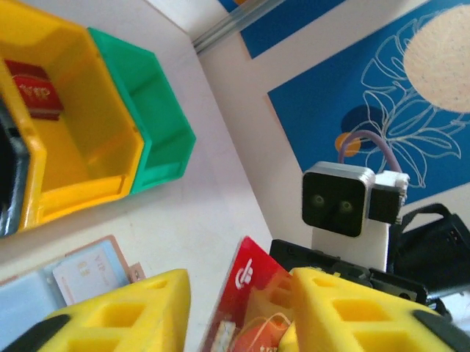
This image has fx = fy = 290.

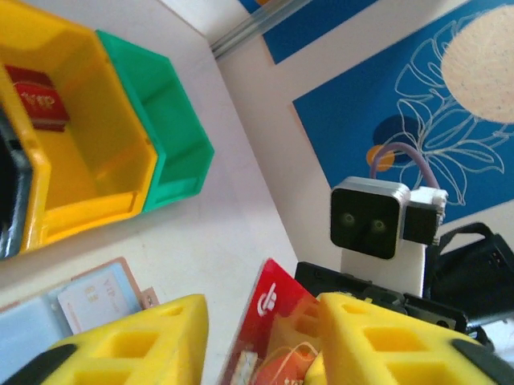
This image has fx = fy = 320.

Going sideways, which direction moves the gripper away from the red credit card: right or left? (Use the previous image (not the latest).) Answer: Right
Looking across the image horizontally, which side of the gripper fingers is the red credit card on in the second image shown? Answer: Left
